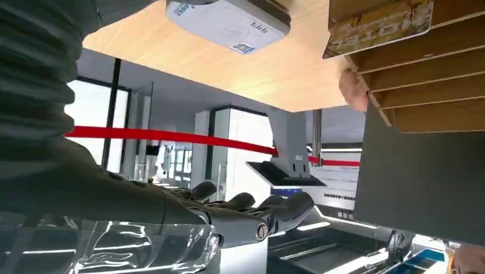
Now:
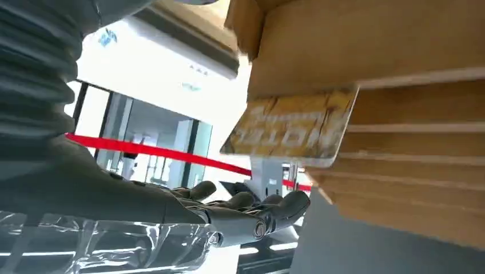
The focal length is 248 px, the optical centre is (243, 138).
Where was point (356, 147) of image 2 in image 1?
[422, 53]
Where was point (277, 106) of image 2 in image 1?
[363, 19]
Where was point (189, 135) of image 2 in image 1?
[208, 123]
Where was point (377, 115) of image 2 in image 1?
[445, 13]
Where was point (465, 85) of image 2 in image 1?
out of view
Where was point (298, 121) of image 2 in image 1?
[388, 20]
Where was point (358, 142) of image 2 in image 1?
[424, 48]
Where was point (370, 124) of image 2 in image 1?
[440, 21]
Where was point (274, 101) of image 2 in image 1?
[359, 17]
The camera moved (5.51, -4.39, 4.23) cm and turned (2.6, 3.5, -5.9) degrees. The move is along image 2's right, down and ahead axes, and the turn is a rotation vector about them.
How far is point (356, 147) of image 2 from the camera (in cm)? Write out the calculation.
In image 1: (422, 53)
Lens distortion: small
With the camera's turn undone = (422, 53) rotated by (-2.6, -3.5, 5.9) degrees = (405, 86)
Disparity in y = 86 − 147 = -61 px
Pixels from centre = 86 − 138 = -52 px
Depth = (focal length × move down − pixels from centre × move ahead) ÷ disparity = (248 × (-4.39) − (-52) × 4.23) ÷ (-61) = (-1088.72 − (-219.96)) ÷ (-61) = -868.76 ÷ (-61) = 14.2 cm
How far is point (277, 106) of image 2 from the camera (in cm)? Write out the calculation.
In image 1: (363, 19)
Lens distortion: small
With the camera's turn undone = (363, 19) rotated by (-2.6, -3.5, 5.9) degrees = (353, 47)
Disparity in x = 353 − 277 = 76 px
Pixels from centre = 353 − 243 = 110 px
Depth = (focal length × move right − pixels from centre × move ahead) ÷ disparity = (248 × 5.51 − 110 × 4.23) ÷ 76 = (1366.48 − 465.3) ÷ 76 = 901.18 ÷ 76 = 11.9 cm
